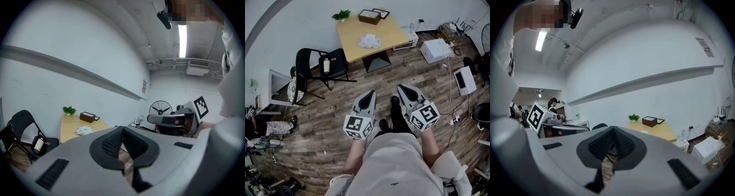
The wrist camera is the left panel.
Input: distance from the plant @ (69,110) to the fan @ (160,108) in m?
Output: The estimated distance from the fan @ (160,108) to the plant @ (69,110) is 2.35 m.
Input: distance between pixel (77,114) and pixel (137,85) in m?
Output: The distance from pixel (77,114) to pixel (137,85) is 1.83 m.
Input: How far is pixel (137,94) from pixel (168,55) in m?
Output: Pixel (137,94) and pixel (168,55) are 2.13 m apart.
Input: Find the distance between the plant @ (69,110) and the camera. In m, please.
Output: In this image, the depth of the plant @ (69,110) is roughly 0.69 m.
Input: How far is pixel (168,55) from where the picture was taken in m?
Output: As far as I can tell, pixel (168,55) is 1.63 m from the camera.
